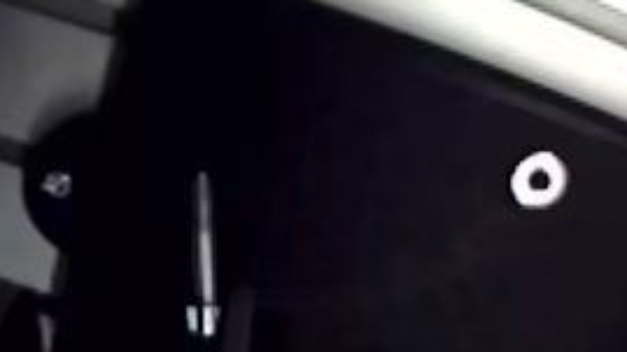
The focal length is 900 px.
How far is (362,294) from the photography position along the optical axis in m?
0.28

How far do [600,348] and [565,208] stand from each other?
0.05 meters

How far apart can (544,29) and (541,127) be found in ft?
0.10

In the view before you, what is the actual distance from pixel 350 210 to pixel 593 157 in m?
0.07

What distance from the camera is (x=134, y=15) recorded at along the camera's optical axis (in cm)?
25.1

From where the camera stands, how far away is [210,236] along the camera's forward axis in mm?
264

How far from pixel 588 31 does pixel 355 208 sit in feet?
0.29

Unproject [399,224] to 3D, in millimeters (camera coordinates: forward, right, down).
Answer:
(270, 26, 15)

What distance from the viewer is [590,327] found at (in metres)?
0.28

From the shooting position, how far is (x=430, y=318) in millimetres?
281

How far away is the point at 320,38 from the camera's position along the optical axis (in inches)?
9.84

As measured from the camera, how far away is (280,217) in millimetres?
270

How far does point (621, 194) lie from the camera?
0.868 feet

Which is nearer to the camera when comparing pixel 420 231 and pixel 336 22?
pixel 336 22

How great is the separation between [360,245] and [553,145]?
0.07m

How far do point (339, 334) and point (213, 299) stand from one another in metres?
0.04

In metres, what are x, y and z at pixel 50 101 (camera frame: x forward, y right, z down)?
(0.264, -0.080, -0.023)

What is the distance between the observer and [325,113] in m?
0.26

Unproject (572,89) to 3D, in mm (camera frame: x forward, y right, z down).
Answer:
(257, 77, -26)
